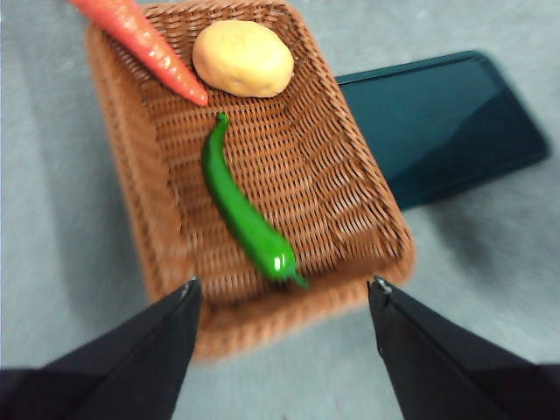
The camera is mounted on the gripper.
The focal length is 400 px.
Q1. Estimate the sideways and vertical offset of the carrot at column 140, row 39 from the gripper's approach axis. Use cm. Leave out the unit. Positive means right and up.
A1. [-12, 9]

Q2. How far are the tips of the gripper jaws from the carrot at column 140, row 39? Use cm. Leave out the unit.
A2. 27

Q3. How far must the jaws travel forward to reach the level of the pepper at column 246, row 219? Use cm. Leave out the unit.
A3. 17

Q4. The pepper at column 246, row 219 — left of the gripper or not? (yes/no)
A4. Yes.

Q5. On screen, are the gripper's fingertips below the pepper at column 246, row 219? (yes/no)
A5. Yes.

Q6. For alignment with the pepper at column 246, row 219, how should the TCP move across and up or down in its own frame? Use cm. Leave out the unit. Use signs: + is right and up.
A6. [-3, -4]

